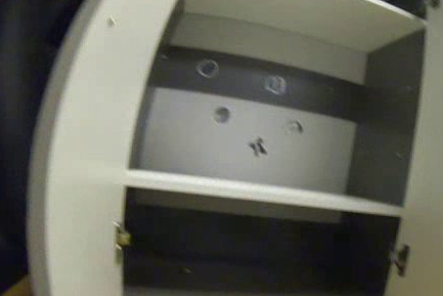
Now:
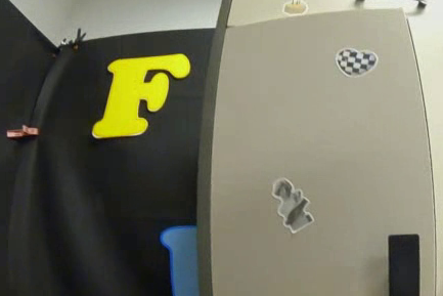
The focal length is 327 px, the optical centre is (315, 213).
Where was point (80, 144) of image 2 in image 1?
[33, 2]
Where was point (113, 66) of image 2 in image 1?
out of view
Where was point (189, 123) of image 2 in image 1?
out of view
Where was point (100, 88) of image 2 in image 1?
out of view
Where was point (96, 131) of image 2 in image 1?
out of view
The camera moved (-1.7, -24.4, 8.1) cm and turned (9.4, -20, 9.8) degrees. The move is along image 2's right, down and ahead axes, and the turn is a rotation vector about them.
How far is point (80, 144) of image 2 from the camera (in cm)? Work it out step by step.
Same point in image 1: (33, 2)
Lens distortion: too large to triangulate
Depth by eye: about 76.3 cm
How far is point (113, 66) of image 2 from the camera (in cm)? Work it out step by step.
Same point in image 1: out of view, so can't triangulate
Depth by eye: about 82.5 cm
